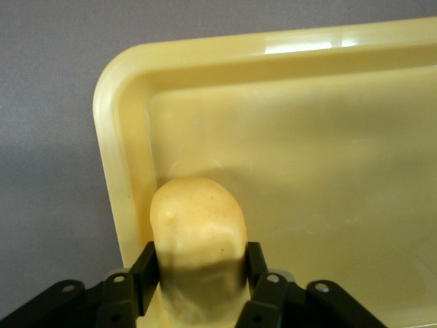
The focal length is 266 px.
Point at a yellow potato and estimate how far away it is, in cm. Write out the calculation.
Position in the image: (198, 239)
Endpoints: (156, 256), (246, 245)
Size in pixels = √((246 − 156)² + (256 − 245)²) = 91 px
Actual size ≈ 4.7 cm
Distance from the camera = focal length × actual size / size in pixels = 266 × 4.7 / 91 = 13.7 cm
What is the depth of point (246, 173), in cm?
19.6
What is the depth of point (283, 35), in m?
0.155
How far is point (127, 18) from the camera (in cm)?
17.0
